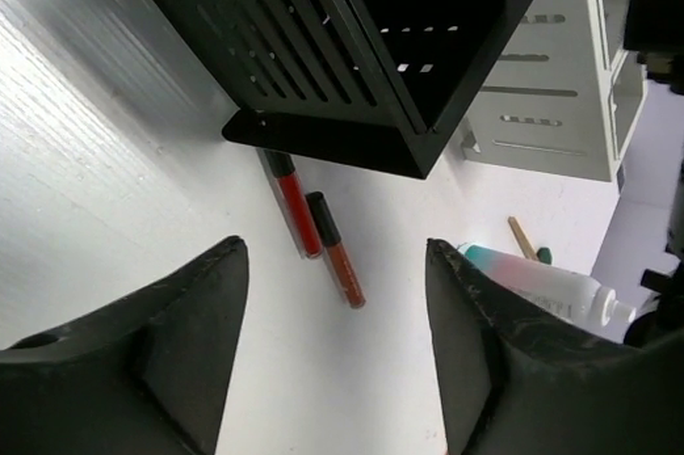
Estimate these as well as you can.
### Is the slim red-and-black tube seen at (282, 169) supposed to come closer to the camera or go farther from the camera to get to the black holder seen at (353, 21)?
Closer

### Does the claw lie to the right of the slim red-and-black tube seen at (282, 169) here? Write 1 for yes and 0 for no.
1

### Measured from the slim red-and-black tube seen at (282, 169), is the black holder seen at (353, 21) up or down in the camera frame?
Up

